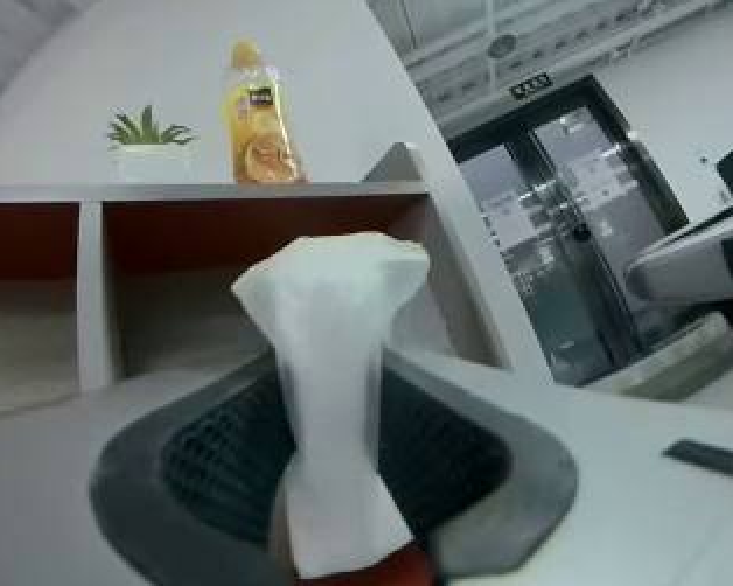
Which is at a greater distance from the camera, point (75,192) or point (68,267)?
Point (68,267).

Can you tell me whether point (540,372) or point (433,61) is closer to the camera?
Point (540,372).

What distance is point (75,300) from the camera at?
23.8 cm.

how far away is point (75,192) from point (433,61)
240.0 cm.

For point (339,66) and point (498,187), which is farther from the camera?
Point (498,187).

